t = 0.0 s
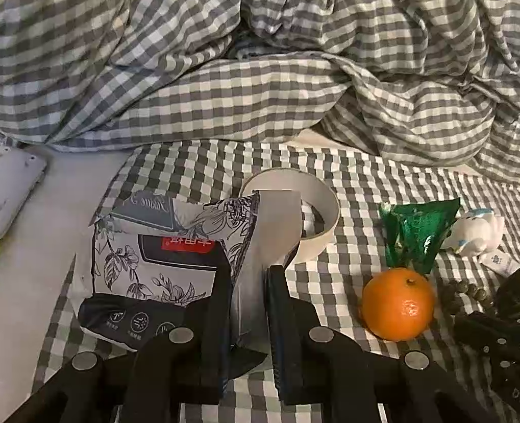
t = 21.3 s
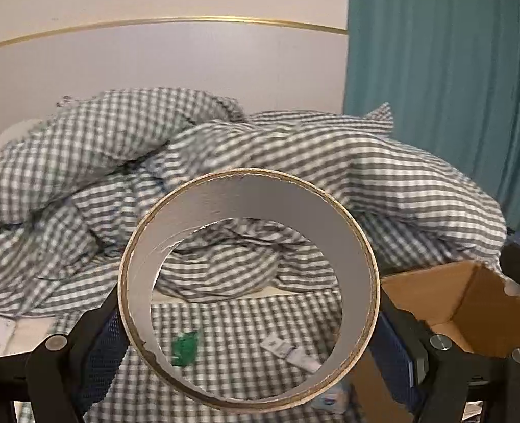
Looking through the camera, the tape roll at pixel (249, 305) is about 58 cm away.
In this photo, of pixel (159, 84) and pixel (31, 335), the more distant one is pixel (159, 84).
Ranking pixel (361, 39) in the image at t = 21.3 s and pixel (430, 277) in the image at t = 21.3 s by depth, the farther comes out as pixel (361, 39) in the image at t = 21.3 s.
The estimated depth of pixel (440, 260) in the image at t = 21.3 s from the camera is 51 cm.
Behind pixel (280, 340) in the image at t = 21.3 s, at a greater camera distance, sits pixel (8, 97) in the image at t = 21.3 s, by 50 cm.
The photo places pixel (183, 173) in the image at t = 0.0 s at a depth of 27 cm.
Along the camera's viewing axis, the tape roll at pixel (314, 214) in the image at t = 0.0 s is 28 cm out.
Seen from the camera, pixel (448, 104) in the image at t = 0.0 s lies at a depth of 32 cm.
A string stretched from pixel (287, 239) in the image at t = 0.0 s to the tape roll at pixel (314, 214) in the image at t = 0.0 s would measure 15 cm.
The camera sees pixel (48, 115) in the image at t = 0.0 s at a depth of 21 cm.
